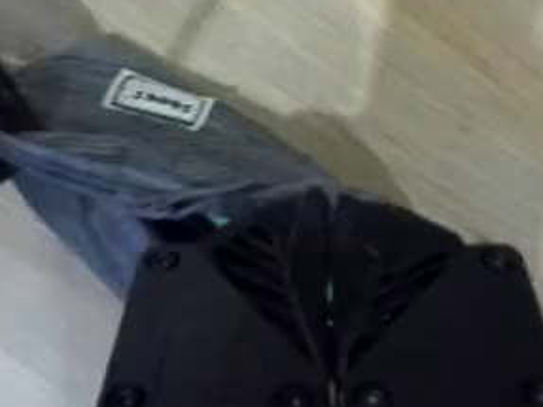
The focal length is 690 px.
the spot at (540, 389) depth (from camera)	124 millimetres
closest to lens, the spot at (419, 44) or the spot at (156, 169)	the spot at (156, 169)
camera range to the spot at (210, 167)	223 millimetres
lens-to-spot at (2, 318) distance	344 millimetres
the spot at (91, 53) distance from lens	276 millimetres
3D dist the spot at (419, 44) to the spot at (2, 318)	232 millimetres
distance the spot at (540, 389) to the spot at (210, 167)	128 millimetres
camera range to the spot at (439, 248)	171 millimetres
